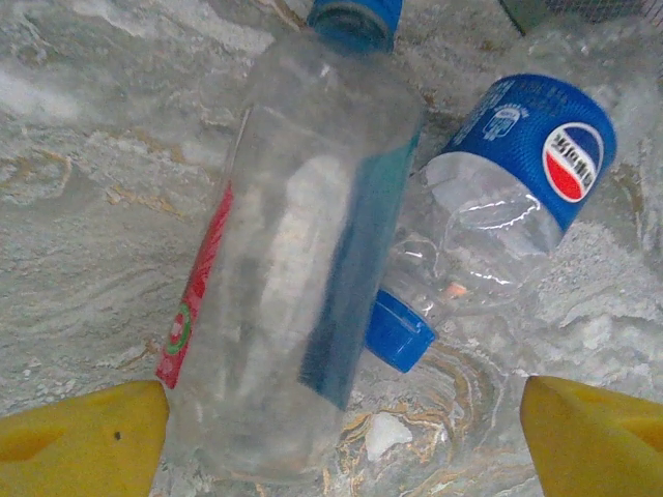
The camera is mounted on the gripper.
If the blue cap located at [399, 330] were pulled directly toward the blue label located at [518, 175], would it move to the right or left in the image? right
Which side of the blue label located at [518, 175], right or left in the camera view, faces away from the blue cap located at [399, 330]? right
